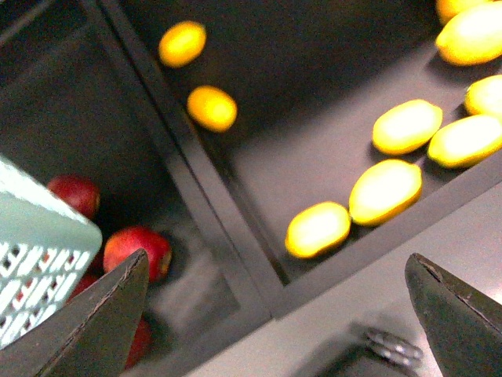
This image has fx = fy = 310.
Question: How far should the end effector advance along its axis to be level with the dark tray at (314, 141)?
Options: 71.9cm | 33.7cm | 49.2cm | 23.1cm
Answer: 33.7cm

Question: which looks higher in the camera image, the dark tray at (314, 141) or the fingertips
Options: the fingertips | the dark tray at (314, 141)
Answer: the dark tray at (314, 141)

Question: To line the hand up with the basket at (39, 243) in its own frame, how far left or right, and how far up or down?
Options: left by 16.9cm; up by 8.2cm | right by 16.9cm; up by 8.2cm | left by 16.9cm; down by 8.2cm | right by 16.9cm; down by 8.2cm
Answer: left by 16.9cm; down by 8.2cm

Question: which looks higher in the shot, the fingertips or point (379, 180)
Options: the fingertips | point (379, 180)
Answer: point (379, 180)

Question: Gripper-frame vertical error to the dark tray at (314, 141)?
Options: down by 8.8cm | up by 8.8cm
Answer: down by 8.8cm

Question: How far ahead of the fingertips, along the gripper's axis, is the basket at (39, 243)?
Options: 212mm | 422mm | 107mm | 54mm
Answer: 107mm

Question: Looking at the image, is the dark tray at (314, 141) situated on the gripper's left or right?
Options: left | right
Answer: right

